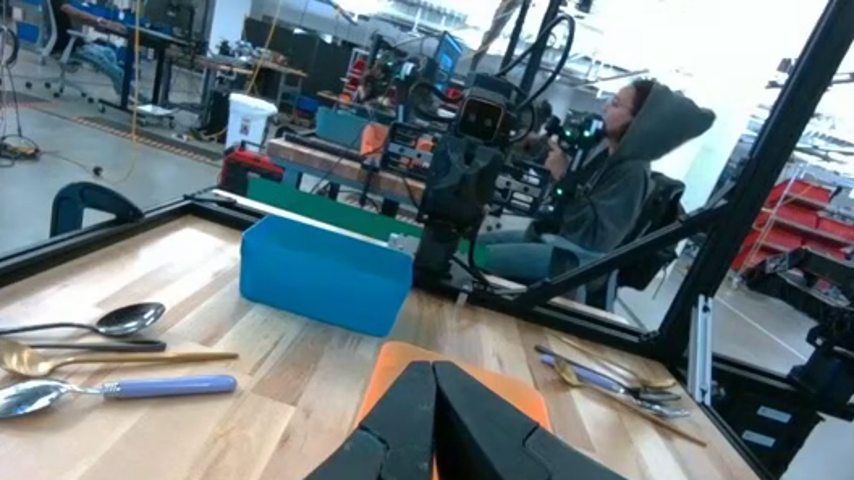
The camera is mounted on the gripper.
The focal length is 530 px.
> For a vector drawn from the gold spoon at (12, 354) to the gold handle at (177, 356) in image coordinates, does its horizontal component point right or left?
Right.
> Suppose the gold handle at (177, 356) stays put and the gold spoon at (12, 354) is blown toward it. Would the gold spoon at (12, 354) drift to the right in the photo?
Yes.
